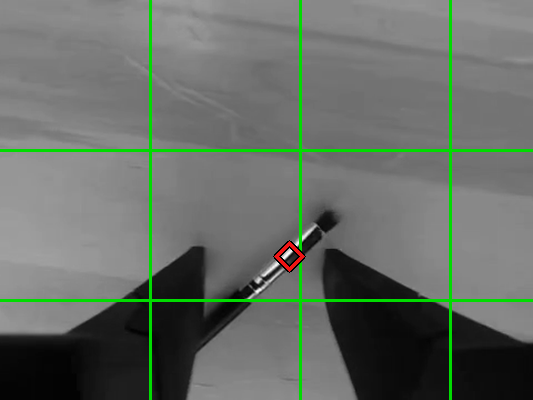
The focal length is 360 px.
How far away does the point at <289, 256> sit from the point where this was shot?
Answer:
Roughly 4.2 inches.
